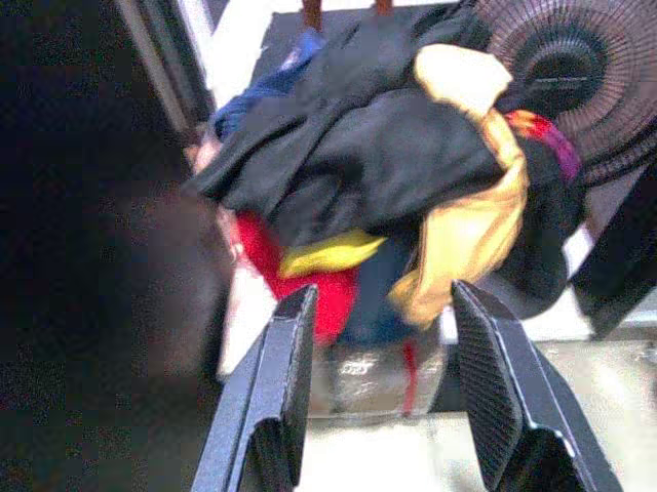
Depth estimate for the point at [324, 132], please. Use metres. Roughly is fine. I'd estimate 0.29 m.
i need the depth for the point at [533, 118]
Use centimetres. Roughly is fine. Depth: 36 cm.
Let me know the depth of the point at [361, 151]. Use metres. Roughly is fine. Around 0.27 m.
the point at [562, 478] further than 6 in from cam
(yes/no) No.
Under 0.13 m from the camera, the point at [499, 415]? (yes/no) Yes.
